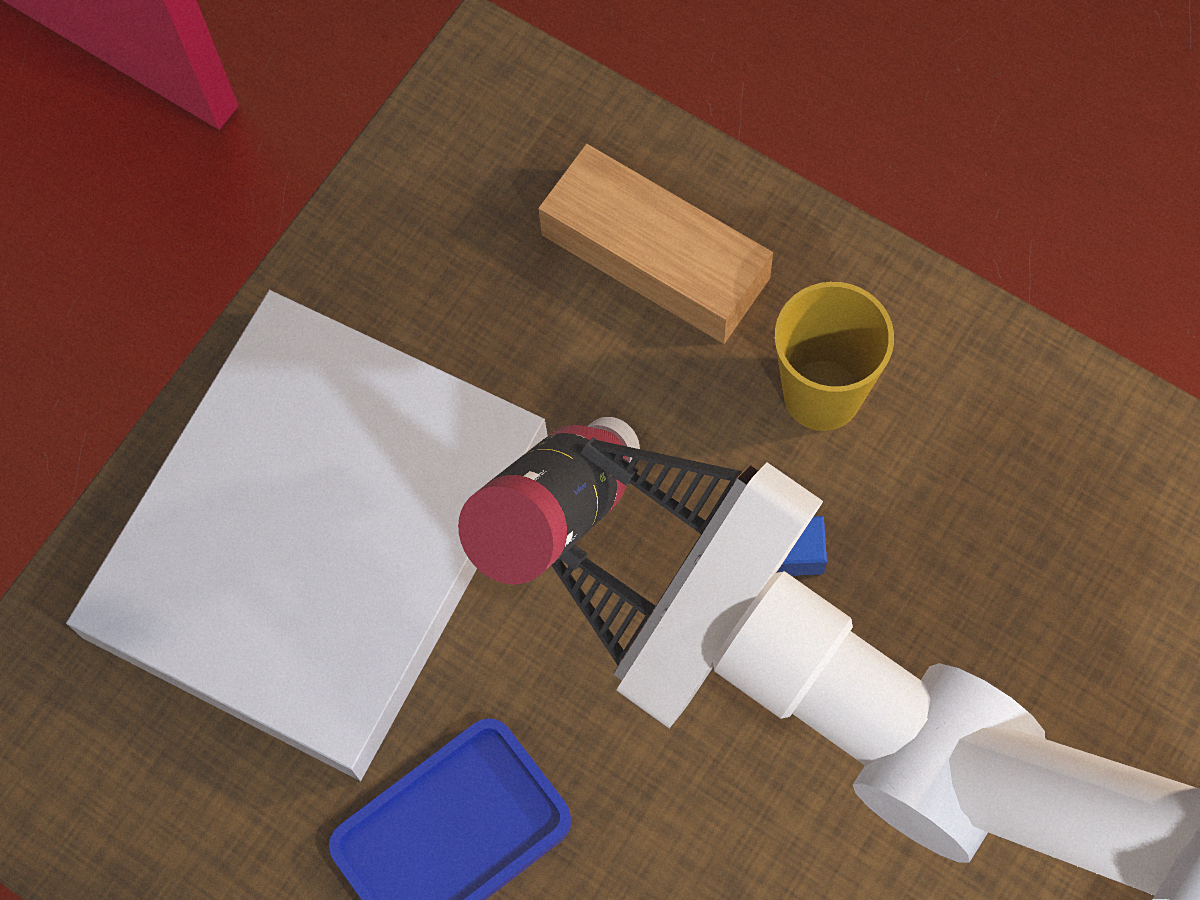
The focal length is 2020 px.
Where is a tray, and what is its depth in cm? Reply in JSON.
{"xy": [454, 823], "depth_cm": 111.1}
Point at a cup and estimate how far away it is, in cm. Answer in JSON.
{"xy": [831, 352], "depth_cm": 118.5}
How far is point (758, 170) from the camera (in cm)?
124.3
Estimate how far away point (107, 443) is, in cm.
210.8
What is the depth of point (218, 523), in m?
1.140
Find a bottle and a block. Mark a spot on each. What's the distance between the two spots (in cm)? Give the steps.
Bottle: at (542, 503), depth ≈ 88.4 cm
Block: at (655, 243), depth ≈ 118.8 cm
Offset across the image ≈ 15.6 cm
Depth offset = 118.8 − 88.4 = 30.4 cm
Total distance = √(offset across the image² + depth offset²) = √(15.6² + 30.4²) = 34.2 cm
